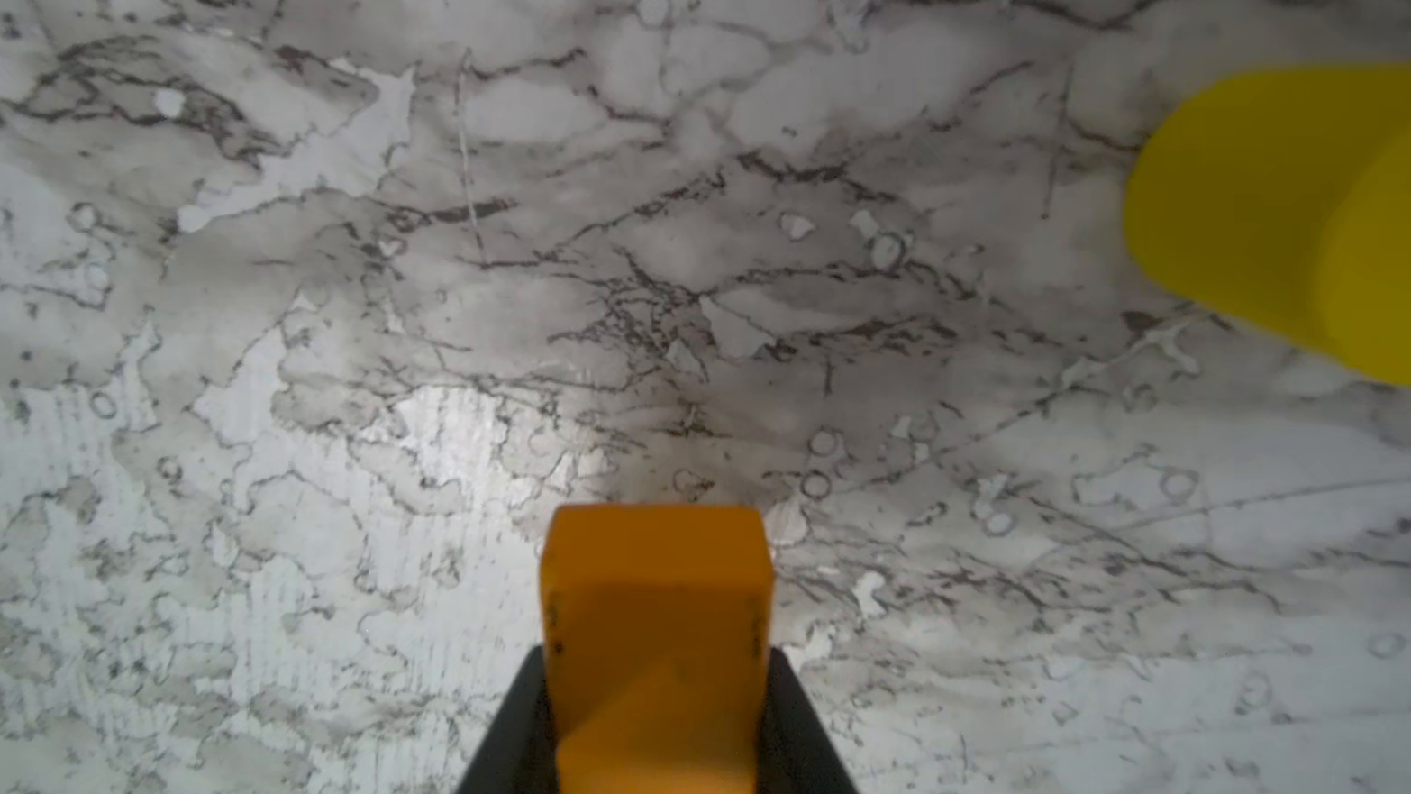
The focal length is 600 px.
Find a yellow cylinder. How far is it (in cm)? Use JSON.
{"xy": [1338, 199], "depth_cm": 6.0}
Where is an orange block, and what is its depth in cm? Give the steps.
Position in the image: (653, 575)
Opposite edges: (549, 695), (763, 695)
Apparent size = 763 - 549 = 214 px
Real size: about 2.8 cm
Distance from the camera = focal length * real size / apparent size = 600 * 2.8 / 214 = 7.9 cm
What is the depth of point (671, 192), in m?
0.092
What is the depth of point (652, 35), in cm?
8.5
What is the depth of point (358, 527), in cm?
12.0
